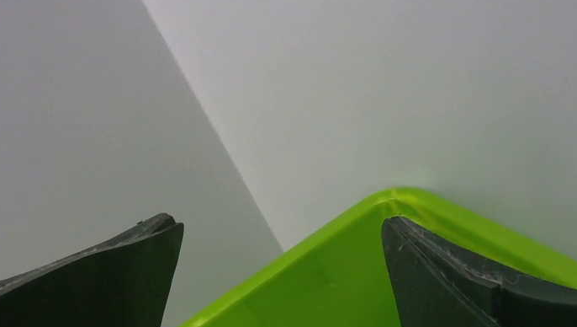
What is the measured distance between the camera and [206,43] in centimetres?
37.8

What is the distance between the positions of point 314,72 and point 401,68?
79 millimetres

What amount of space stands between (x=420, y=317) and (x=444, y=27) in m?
0.190

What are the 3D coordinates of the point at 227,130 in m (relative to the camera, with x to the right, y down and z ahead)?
(-0.075, -0.040, 0.450)

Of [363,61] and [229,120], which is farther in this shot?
[229,120]

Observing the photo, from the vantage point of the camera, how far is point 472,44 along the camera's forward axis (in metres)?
0.227

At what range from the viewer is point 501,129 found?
245 millimetres

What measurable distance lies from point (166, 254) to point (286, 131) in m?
0.266

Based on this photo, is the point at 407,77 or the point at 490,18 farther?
the point at 407,77

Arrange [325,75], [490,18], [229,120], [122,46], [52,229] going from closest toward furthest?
[490,18] < [325,75] < [52,229] < [122,46] < [229,120]

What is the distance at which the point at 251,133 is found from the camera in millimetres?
427

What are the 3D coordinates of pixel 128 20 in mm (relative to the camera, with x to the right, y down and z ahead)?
(-167, -149, 384)

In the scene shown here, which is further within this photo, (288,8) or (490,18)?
(288,8)

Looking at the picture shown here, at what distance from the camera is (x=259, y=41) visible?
0.336 metres

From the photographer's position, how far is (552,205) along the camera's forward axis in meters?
0.253

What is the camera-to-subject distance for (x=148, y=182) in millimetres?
405

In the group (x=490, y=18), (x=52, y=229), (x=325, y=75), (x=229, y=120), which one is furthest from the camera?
(x=229, y=120)

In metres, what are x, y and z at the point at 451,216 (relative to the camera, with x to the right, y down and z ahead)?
(0.130, 0.042, 0.290)

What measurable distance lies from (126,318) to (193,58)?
351 mm

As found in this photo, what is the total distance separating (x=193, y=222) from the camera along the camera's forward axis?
448 mm

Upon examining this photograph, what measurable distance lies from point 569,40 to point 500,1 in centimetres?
4.1

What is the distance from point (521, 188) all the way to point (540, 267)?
0.059m

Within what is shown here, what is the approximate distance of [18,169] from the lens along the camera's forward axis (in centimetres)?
31.8
